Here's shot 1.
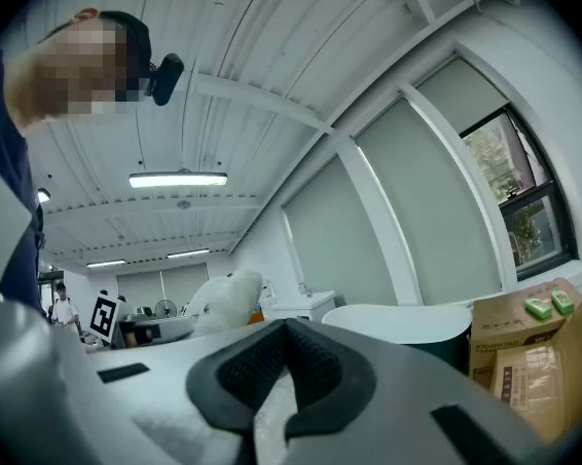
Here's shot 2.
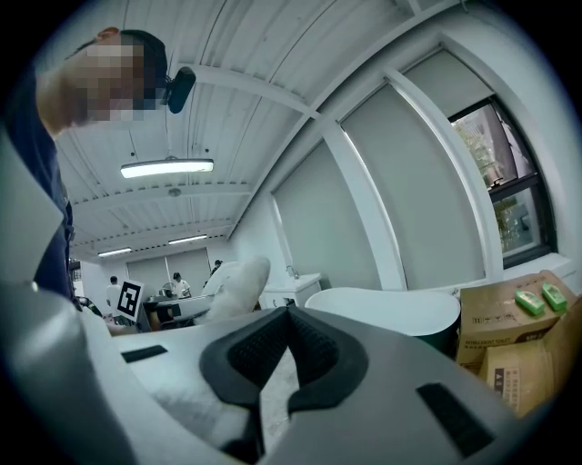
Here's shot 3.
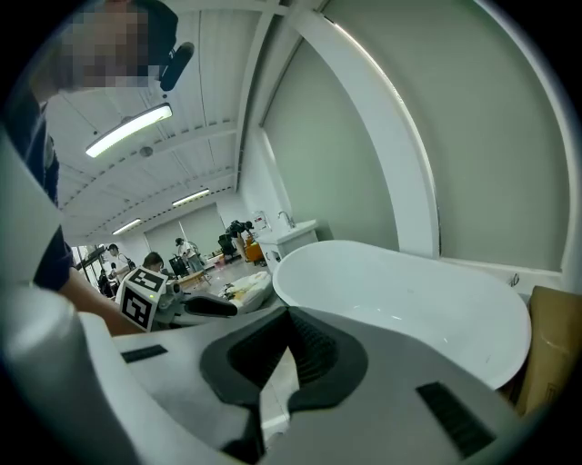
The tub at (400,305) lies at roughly 0.66 m from the camera.
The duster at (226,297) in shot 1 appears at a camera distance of 0.22 m.
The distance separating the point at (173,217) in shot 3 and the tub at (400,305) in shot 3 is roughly 5.71 m.
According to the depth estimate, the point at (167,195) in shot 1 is 2.03 m from the camera.
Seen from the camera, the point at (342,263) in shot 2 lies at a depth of 1.70 m.
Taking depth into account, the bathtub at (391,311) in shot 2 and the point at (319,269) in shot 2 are 1.14 m apart.
